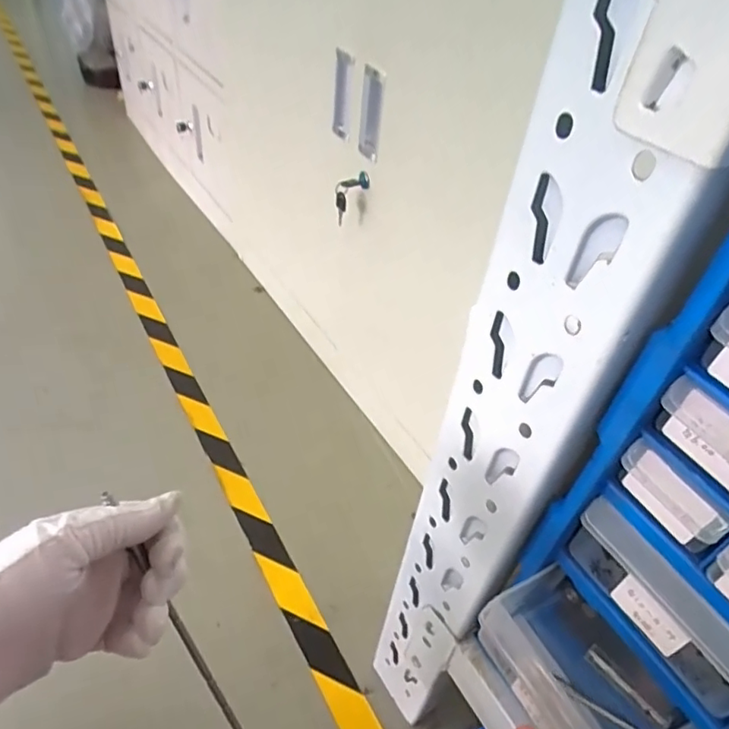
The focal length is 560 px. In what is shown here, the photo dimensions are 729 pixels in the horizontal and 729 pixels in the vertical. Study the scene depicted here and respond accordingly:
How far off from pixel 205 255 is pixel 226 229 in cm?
7.6

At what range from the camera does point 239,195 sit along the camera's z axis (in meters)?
1.180

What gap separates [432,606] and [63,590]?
329mm

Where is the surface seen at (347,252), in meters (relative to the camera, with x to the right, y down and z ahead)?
(-0.038, -0.248, 1.244)

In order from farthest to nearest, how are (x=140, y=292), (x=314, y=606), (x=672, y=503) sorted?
1. (x=140, y=292)
2. (x=314, y=606)
3. (x=672, y=503)

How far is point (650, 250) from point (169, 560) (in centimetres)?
25.0

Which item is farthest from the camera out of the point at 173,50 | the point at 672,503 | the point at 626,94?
the point at 173,50

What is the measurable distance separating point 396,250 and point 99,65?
810 millimetres

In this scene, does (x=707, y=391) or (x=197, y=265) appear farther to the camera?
(x=197, y=265)

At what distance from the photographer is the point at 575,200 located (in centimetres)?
23.4

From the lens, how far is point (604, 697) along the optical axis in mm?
359

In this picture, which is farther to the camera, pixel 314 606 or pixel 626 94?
pixel 314 606

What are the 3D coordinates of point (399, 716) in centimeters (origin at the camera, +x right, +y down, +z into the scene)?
(4.0, 40.2, 64.3)

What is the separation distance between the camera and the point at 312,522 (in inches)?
33.24

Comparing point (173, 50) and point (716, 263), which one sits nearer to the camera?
point (716, 263)

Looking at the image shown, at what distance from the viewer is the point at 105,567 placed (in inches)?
10.84

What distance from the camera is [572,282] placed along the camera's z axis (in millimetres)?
250

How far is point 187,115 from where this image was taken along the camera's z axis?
1077 mm

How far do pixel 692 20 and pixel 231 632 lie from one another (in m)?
0.730

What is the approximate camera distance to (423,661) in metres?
0.525

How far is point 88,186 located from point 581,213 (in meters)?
1.209

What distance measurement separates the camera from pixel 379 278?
1267 millimetres

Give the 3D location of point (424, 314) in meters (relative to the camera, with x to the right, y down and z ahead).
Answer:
(0.139, -0.116, 1.314)
